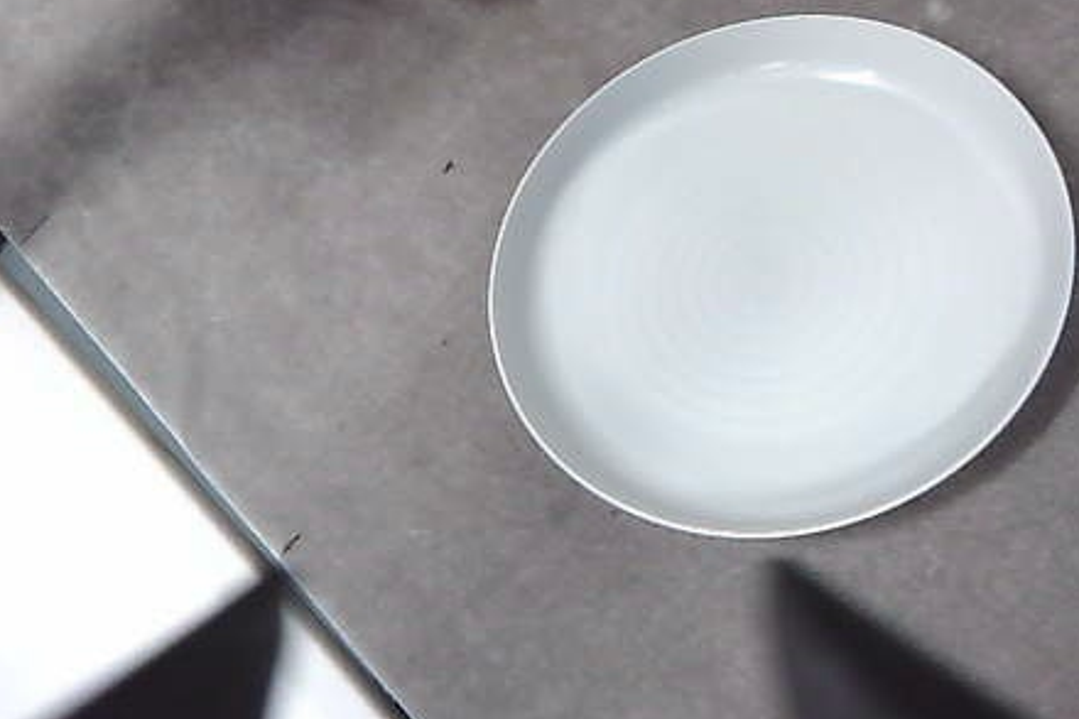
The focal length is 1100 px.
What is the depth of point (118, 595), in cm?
42.1
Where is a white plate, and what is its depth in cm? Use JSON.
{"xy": [781, 283], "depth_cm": 36.7}
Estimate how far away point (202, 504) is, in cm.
42.5
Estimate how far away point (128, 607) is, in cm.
41.7
